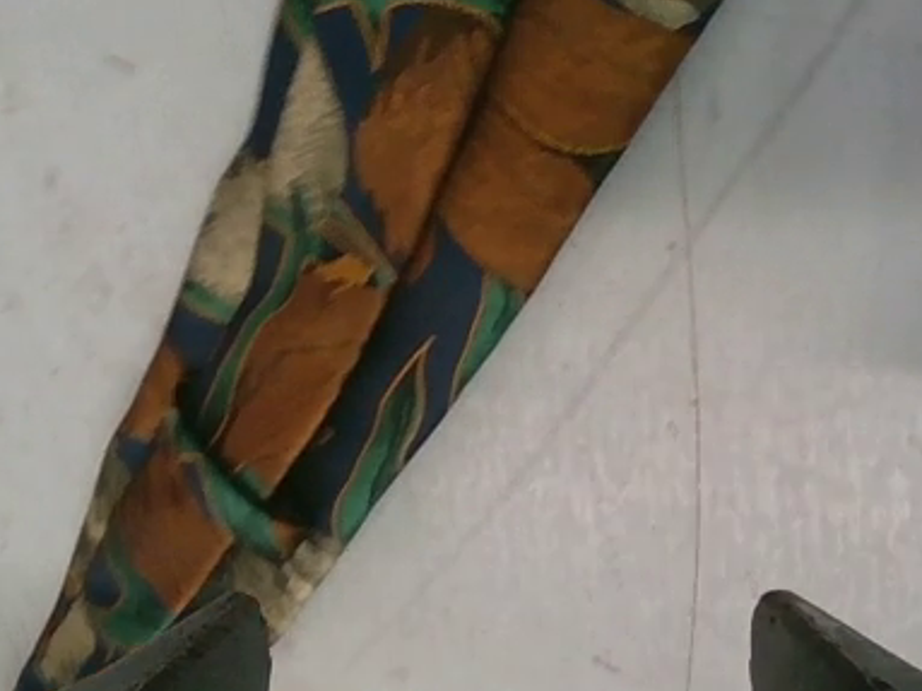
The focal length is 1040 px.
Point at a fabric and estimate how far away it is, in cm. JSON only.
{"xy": [482, 32], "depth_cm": 17.0}
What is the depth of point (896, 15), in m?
0.153
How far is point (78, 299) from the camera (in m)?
0.252
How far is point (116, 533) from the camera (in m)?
0.263
